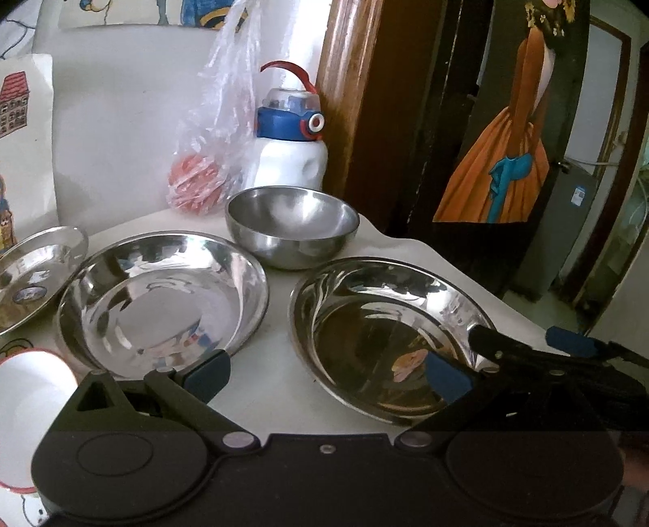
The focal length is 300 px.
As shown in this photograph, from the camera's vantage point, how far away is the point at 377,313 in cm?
24.3

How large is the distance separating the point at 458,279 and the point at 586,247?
200.6cm

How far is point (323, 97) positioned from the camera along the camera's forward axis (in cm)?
37.0

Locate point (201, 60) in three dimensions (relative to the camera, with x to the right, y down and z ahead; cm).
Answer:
(-15.3, -26.9, 27.7)

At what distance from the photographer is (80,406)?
6.0cm

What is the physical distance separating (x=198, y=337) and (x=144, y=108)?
0.272 m

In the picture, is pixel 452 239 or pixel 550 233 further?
pixel 550 233

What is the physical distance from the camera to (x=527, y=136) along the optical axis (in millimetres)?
670

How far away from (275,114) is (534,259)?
161.2cm

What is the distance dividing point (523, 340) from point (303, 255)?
23.3cm

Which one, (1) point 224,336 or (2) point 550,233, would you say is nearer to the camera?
(1) point 224,336

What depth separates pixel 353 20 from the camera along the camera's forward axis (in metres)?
0.290

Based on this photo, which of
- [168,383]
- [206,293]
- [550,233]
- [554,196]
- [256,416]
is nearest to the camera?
[168,383]

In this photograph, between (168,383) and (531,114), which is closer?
(168,383)

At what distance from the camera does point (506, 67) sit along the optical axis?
493 millimetres

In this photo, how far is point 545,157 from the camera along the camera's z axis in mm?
786

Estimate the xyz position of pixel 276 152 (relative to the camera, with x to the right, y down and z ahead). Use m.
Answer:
(-0.055, -0.139, 0.309)

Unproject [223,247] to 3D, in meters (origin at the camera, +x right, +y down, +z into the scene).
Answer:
(-0.085, -0.026, 0.240)

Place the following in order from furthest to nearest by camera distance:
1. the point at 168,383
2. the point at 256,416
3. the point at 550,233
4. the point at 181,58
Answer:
the point at 550,233 > the point at 181,58 > the point at 256,416 > the point at 168,383

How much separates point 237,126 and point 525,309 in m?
1.743

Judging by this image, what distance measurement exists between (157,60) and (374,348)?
0.373 meters

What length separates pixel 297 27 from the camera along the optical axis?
0.341 meters

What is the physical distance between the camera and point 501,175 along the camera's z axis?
0.718m
